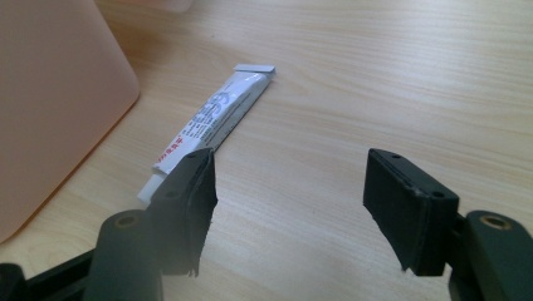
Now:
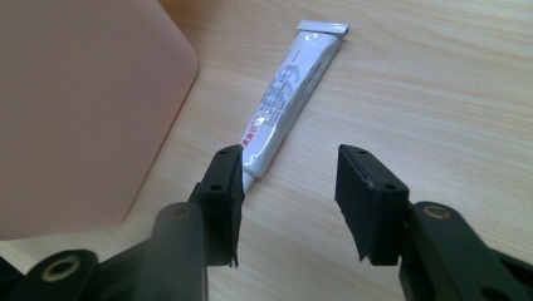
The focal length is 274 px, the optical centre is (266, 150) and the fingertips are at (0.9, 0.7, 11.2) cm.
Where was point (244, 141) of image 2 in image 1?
[168, 150]
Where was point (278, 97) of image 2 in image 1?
[207, 114]
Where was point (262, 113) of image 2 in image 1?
[190, 127]
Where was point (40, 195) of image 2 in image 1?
out of view
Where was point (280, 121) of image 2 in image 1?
[206, 134]
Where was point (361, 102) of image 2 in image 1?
[285, 127]
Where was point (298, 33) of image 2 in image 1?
[233, 72]
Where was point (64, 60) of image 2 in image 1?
out of view
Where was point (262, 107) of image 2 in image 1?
[190, 122]
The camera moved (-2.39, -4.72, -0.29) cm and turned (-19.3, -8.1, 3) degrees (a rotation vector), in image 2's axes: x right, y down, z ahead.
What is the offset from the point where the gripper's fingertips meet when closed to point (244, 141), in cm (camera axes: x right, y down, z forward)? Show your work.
Same point in image 1: (168, 150)
Lens distortion: small
Without the rotation = (168, 150) rotated by (19.3, 8.1, -3) degrees = (204, 60)
Shift in y = 60 - 141 = -81 px
Pixels from centre = 60 - 150 = -90 px
Depth = (focal length * move down - pixels from centre * move ahead) / shift = (274 * (-4.72) - (-90) * (-0.29)) / (-81) = (-1293.28 - 26.1) / (-81) = -1319.38 / (-81) = 16.3 cm
Right of the camera = (x - centre x) * depth / focal length = (244 - 266) * 16.3 / 274 = -1.3 cm
Down from the camera = (y - centre y) * depth / focal length = (141 - 150) * 16.3 / 274 = -0.5 cm
Offset = (right, down, depth) - fingertips = (-1.3, -0.5, 16.3) - (0.9, 0.7, 11.2) = (-2.2, -1.2, 5.1) cm
Is that point where the fingertips would close? no
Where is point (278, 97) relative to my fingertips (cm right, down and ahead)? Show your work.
Same point in image 1: (207, 114)
Lens distortion: small
Without the rotation = (207, 114) rotated by (19.3, 8.1, -3) degrees = (238, 16)
Shift in y = 16 - 97 = -81 px
Pixels from centre = 16 - 150 = -134 px
Depth = (focal length * move down - pixels from centre * move ahead) / shift = (274 * (-4.72) - (-134) * (-0.29)) / (-81) = (-1293.28 - 38.86) / (-81) = -1332.14 / (-81) = 16.4 cm
Right of the camera = (x - centre x) * depth / focal length = (278 - 266) * 16.4 / 274 = 0.7 cm
Down from the camera = (y - centre y) * depth / focal length = (97 - 150) * 16.4 / 274 = -3.2 cm
Offset = (right, down, depth) - fingertips = (0.7, -3.2, 16.4) - (0.9, 0.7, 11.2) = (-0.2, -3.9, 5.2) cm
Is that point where the fingertips would close? no
